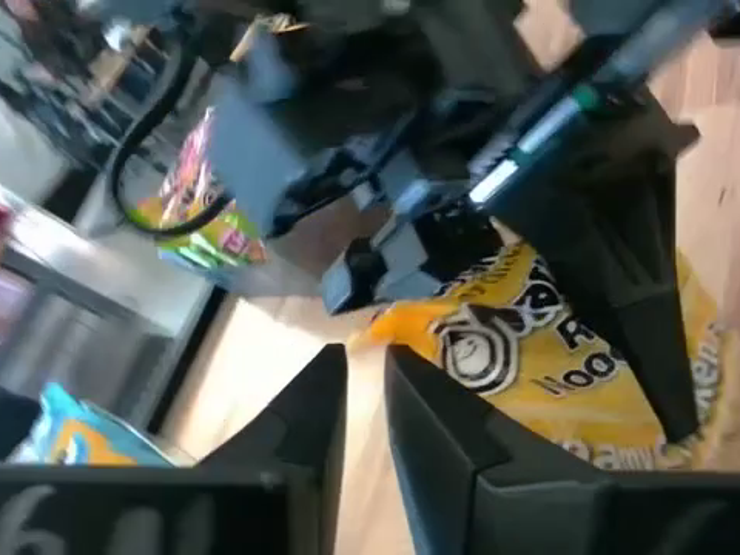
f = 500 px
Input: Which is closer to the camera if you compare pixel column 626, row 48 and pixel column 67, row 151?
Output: pixel column 626, row 48
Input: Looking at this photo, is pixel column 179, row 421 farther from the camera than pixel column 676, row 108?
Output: Yes
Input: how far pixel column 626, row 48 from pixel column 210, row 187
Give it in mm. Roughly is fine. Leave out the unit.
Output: 288
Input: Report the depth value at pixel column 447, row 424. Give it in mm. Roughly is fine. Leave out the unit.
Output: 71
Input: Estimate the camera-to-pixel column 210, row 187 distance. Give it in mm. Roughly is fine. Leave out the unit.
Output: 345
